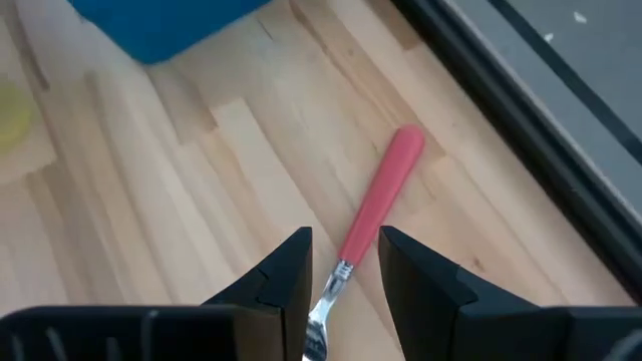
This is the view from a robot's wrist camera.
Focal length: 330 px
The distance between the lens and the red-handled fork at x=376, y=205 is 0.189 metres.
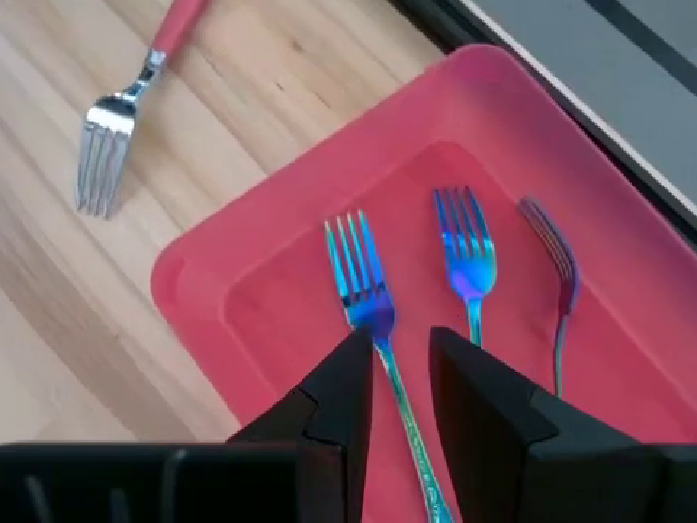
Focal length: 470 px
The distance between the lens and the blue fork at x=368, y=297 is 0.245 metres.
